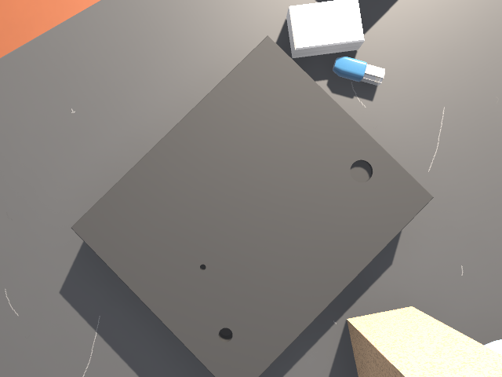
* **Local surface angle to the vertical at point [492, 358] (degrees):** 0
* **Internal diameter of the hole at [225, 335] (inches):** 0.4
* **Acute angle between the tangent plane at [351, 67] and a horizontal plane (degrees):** 1
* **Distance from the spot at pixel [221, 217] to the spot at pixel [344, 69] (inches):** 5.8
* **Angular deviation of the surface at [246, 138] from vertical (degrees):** 90
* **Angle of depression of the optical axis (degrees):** 86
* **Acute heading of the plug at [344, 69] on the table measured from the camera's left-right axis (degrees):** 16
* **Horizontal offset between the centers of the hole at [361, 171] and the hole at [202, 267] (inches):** 5.0
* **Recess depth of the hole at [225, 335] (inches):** 0.6
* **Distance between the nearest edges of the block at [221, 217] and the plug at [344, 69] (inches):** 1.1
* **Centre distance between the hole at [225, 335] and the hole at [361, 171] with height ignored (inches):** 5.7
